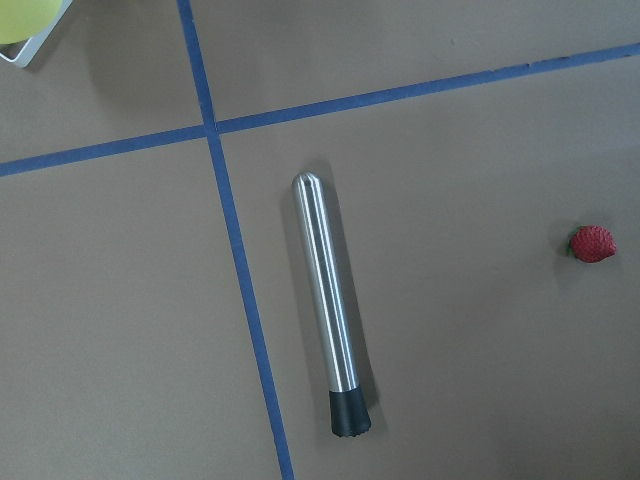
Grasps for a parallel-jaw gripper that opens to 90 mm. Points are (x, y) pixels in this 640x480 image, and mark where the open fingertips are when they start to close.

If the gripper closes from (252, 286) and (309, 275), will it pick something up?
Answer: No

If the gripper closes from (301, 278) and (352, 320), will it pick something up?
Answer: No

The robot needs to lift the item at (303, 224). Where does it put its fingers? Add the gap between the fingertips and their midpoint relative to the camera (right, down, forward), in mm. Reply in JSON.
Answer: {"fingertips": [[299, 307], [355, 295]], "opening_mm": 46, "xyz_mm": [6, 47, 375]}

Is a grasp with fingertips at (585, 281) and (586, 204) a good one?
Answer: Yes

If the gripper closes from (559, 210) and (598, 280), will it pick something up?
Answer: Yes

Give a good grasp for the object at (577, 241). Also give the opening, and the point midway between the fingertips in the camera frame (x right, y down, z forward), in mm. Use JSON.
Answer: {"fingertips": [[580, 273], [586, 213]], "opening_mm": 51, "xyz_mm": [220, 1, 389]}

